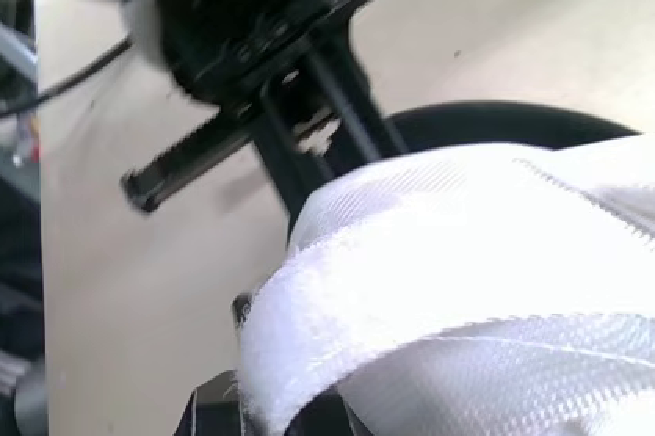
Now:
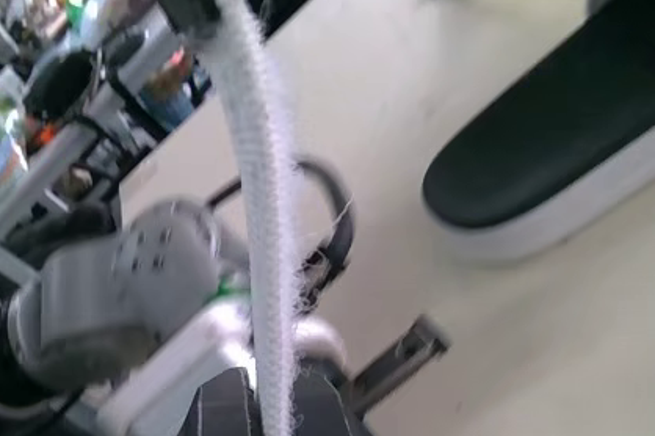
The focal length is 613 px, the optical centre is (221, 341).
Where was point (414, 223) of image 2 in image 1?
out of view
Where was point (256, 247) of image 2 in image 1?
moved
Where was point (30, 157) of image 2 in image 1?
out of view
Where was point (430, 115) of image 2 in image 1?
out of view
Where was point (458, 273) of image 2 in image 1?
out of view
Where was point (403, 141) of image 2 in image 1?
out of view
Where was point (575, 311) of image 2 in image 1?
out of view
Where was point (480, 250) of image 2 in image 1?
out of view
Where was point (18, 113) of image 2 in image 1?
out of view
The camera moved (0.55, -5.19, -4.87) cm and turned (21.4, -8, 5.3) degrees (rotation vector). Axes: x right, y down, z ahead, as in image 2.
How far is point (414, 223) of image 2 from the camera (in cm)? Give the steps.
In image 1: out of view, so can't triangulate
Depth ≈ 29.7 cm
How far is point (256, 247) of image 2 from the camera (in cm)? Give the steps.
In image 1: it moved, so can't triangulate
Depth ≈ 6.6 cm
